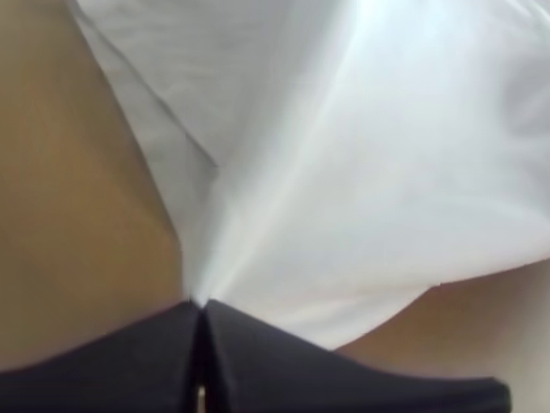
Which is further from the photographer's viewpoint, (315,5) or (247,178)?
(315,5)

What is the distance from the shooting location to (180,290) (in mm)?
302

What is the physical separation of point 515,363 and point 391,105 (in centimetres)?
23.9

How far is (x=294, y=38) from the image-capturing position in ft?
1.245

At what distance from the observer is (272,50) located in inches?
14.94

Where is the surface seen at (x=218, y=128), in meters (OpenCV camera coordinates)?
(-0.044, -0.061, 0.350)

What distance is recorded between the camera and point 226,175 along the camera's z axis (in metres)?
0.330

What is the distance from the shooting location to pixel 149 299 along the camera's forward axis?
0.989 feet

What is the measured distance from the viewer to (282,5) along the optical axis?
0.401 meters

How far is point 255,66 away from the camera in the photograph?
37.4 centimetres

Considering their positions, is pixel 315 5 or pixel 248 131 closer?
pixel 248 131

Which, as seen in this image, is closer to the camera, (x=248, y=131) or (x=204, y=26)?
(x=248, y=131)

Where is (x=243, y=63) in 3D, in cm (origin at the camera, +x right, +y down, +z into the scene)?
(-2.5, -12.3, 37.4)

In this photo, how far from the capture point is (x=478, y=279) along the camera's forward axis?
0.337 meters

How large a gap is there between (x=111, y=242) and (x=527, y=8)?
19.07 inches

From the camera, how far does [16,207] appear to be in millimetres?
310

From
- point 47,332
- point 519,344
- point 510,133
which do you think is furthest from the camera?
point 510,133

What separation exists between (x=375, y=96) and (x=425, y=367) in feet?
0.715

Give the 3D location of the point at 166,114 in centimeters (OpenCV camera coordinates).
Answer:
(-8.6, -7.4, 34.9)

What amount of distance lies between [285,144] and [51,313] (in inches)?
8.29

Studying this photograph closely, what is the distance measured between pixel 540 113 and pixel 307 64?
0.775 ft

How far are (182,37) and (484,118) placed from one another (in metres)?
0.282

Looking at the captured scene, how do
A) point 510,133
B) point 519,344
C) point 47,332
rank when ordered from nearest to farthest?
point 47,332 < point 519,344 < point 510,133
